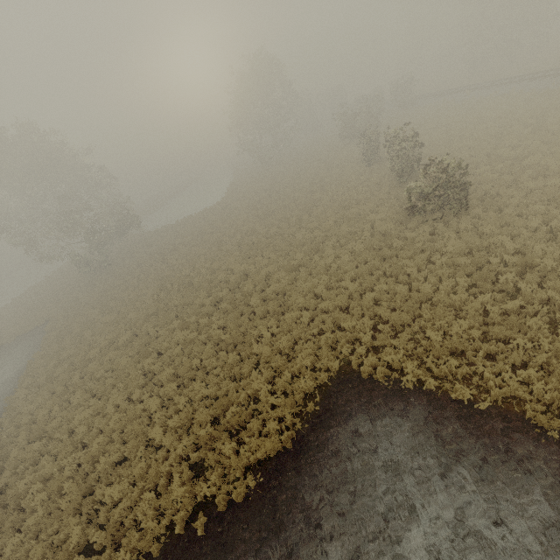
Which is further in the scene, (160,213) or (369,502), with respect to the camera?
(160,213)

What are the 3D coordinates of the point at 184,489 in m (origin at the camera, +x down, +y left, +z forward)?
(6.43, 2.94, 8.59)

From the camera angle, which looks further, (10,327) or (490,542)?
(10,327)

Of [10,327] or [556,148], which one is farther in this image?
[10,327]

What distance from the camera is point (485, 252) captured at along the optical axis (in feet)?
38.9

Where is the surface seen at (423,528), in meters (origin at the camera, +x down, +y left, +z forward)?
(5.64, -3.28, 6.37)

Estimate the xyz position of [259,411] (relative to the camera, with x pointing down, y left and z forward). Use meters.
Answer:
(4.87, 0.76, 10.35)

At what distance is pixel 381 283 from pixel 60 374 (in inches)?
787

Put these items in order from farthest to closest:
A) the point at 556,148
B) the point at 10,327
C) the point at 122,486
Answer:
1. the point at 10,327
2. the point at 556,148
3. the point at 122,486

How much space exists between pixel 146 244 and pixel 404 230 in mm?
32872

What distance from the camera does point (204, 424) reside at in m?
10.3

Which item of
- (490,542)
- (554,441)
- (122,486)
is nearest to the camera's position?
(490,542)

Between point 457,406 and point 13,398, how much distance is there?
25.3 metres

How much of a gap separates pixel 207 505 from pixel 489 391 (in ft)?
29.2

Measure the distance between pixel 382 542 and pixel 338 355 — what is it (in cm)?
539

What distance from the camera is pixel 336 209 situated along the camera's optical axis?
2119 centimetres

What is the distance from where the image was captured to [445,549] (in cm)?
600

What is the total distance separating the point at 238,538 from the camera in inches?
297

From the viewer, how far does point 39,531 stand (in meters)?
10.1

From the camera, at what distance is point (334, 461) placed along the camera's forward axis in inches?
319

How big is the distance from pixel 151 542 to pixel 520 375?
11.5m
